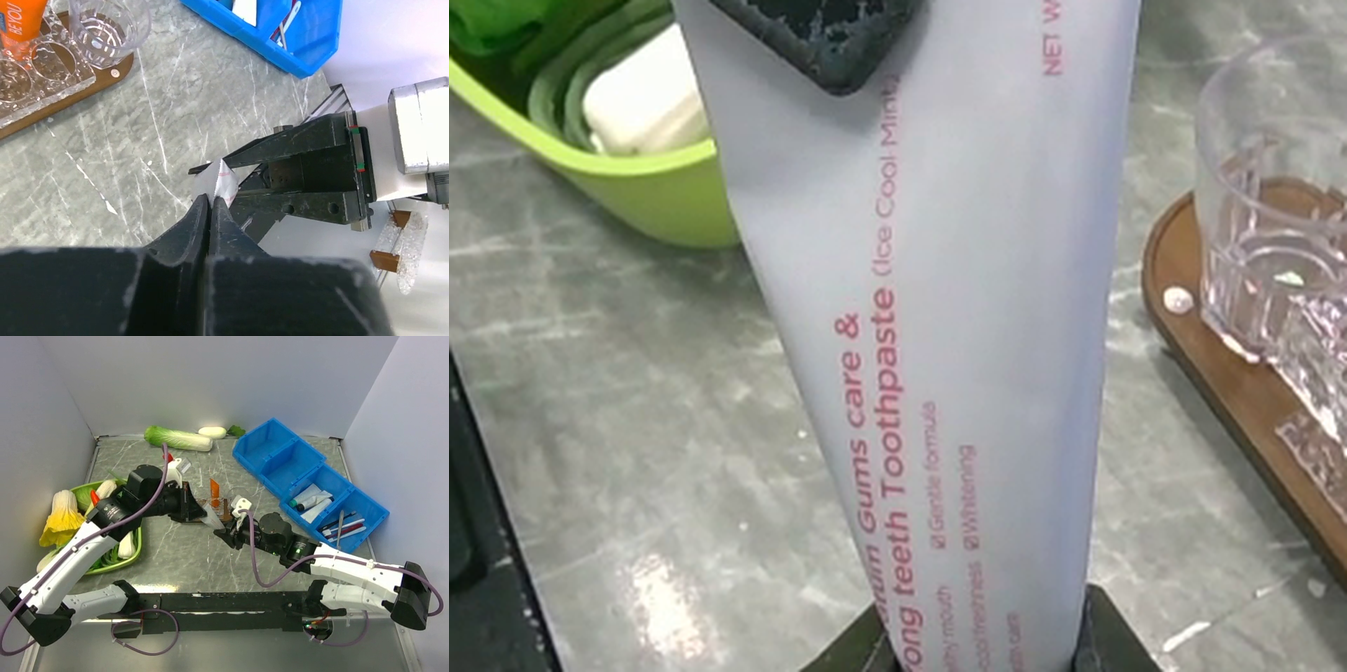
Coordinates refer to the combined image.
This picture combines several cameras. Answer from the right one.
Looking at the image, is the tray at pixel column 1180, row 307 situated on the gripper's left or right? Right for the tray at pixel column 1180, row 307.
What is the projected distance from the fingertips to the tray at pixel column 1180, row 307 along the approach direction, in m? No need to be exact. Approx. 0.22m.
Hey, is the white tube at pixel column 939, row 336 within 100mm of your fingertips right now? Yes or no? yes
